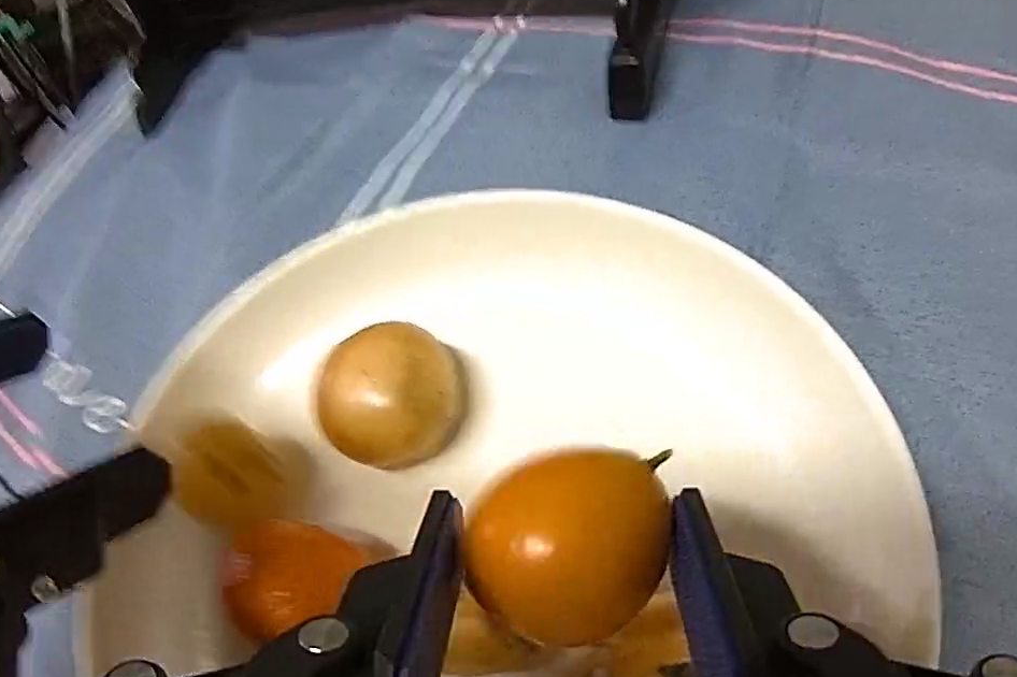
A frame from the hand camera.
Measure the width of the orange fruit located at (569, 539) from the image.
3 cm
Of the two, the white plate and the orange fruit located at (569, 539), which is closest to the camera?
the orange fruit
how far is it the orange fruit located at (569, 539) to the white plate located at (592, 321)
11 cm
